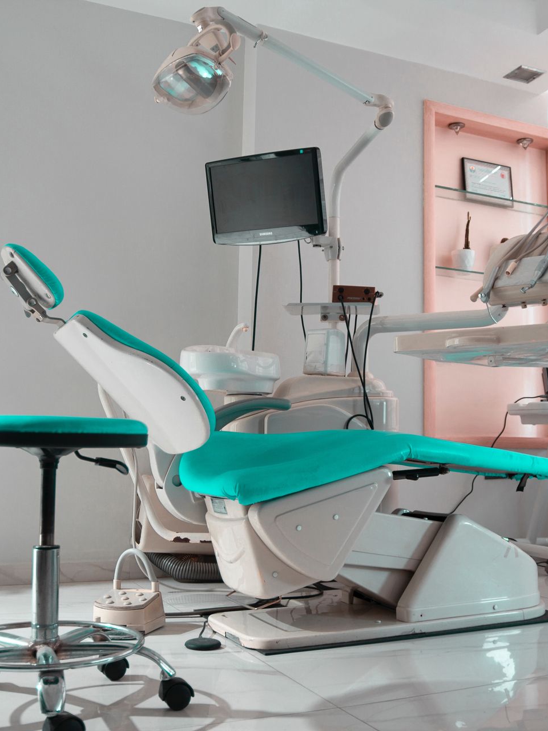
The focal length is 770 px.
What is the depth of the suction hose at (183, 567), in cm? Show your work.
Endpoints: (152, 564), (218, 566)
True size ≈ 27.9 cm
Size in pixels = √((218 - 152)² + (566 - 564)²) = 66 px
Depth = focal length × true size / size in pixels = 770 × 27.9 / 66 = 325.5 cm
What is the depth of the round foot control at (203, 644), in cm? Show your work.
Endpoints: (184, 643), (221, 644)
True size ≈ 10.2 cm
Size in pixels = √((221 - 184)² + (644 - 643)²) = 37 px
Depth = focal length × true size / size in pixels = 770 × 10.2 / 37 = 212.3 cm
